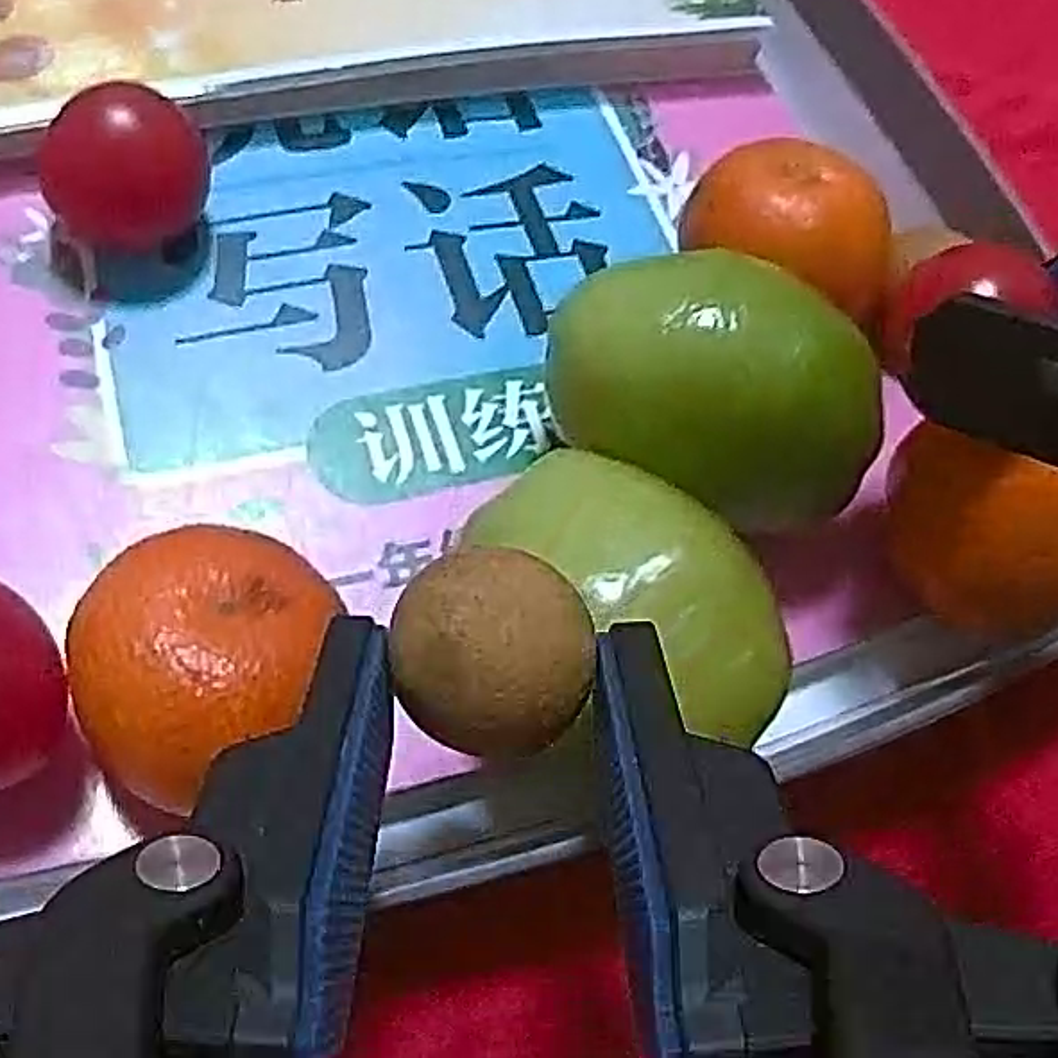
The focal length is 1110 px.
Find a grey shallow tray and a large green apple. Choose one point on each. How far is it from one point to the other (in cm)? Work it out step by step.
Grey shallow tray: at (838, 59), depth ≈ 24.8 cm
Large green apple: at (638, 545), depth ≈ 14.1 cm
Difference in the image plane ≈ 11.5 cm
Depth difference = 24.8 - 14.1 = 10.7 cm
Distance = √(difference in the image plane² + depth difference²) = √(11.5² + 10.7²) = 15.7 cm
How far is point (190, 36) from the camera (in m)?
0.21
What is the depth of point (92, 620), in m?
0.13
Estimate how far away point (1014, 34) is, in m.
0.29
